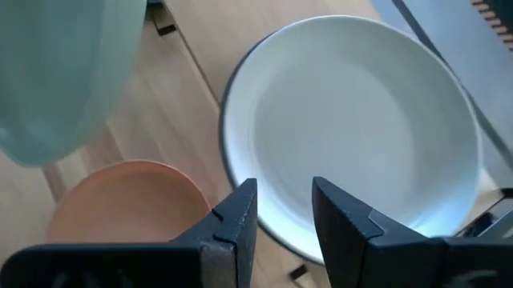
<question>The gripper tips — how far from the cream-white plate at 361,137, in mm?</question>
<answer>About 132 mm.</answer>
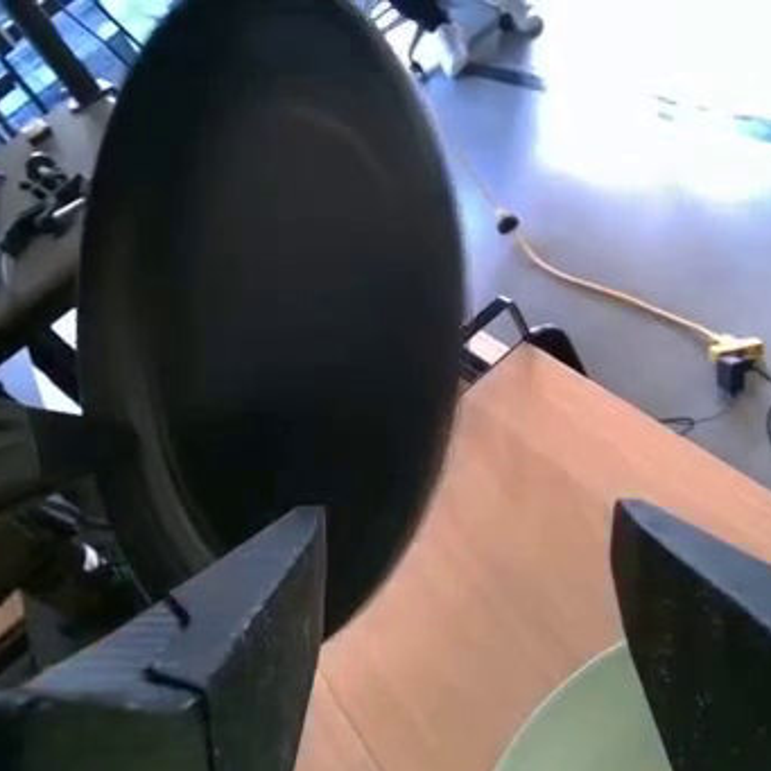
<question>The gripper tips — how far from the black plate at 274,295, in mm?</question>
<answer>About 146 mm.</answer>
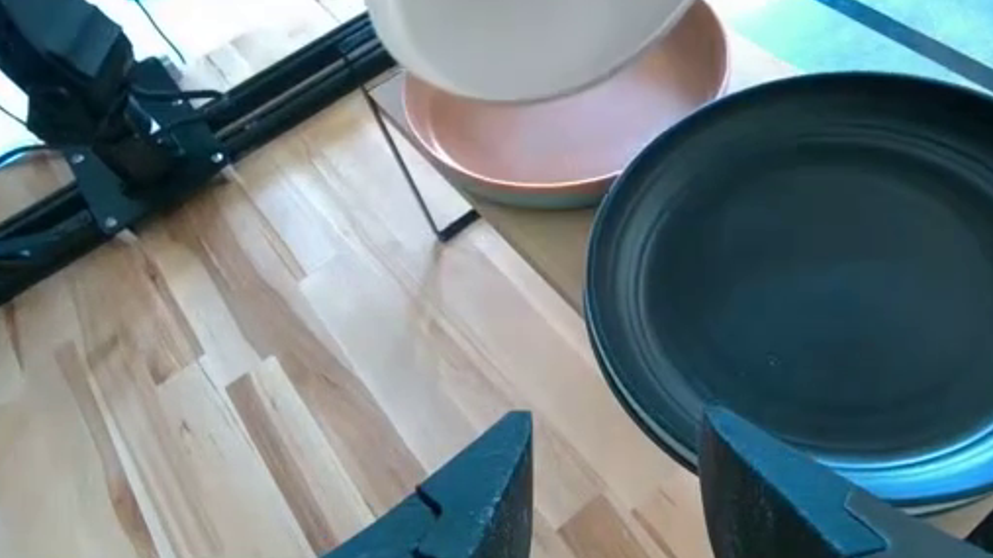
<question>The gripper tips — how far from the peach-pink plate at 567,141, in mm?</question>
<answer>About 285 mm.</answer>
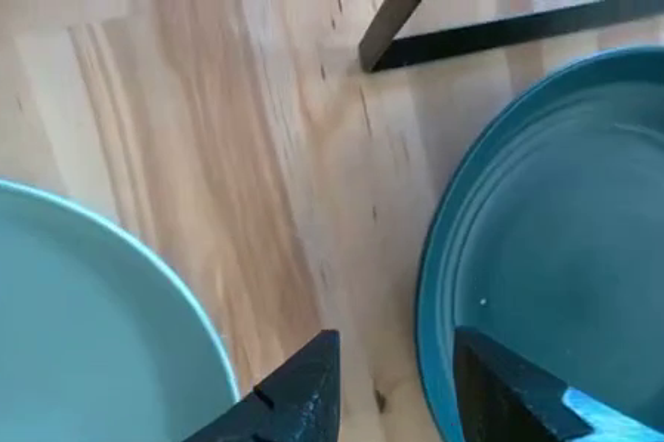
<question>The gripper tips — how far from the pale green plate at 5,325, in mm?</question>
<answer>About 150 mm.</answer>
